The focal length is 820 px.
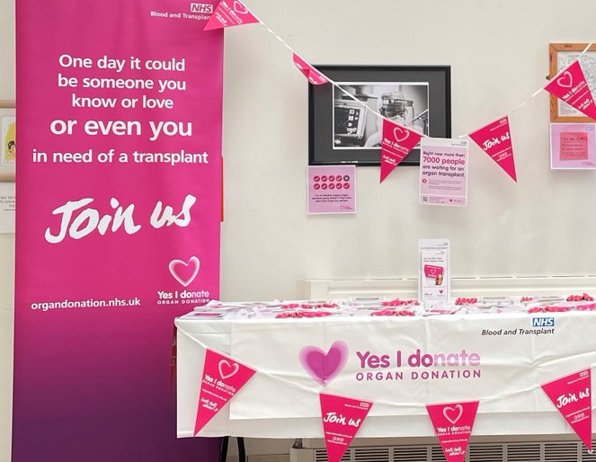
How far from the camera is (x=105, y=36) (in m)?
3.31

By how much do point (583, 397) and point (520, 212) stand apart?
0.95 metres

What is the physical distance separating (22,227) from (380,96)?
152 centimetres

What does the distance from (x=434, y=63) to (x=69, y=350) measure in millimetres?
1886

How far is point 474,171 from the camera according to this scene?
3497mm

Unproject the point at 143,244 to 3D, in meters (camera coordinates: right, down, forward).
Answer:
(-0.60, 0.05, 3.33)

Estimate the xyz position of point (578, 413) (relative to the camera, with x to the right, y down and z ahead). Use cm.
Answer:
(98, 64, 282)

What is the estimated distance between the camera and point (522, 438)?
3.42 meters

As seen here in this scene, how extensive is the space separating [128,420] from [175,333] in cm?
49

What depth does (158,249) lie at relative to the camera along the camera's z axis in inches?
131

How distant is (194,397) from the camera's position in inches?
115

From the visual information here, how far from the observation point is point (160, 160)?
3333 mm

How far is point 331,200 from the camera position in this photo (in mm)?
3515

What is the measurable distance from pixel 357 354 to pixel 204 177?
3.29ft

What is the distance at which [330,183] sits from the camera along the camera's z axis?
11.5ft

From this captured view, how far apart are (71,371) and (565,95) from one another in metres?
2.24

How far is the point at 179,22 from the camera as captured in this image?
334 cm

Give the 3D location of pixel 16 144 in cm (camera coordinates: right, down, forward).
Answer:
(-107, -34, 327)
